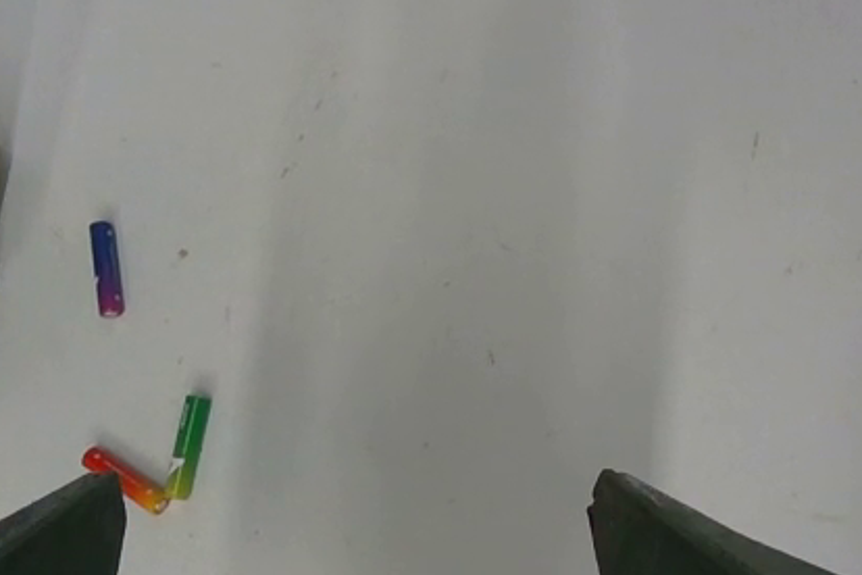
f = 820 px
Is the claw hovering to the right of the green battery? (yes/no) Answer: Yes
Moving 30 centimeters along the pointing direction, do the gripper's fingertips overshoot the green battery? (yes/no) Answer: Yes
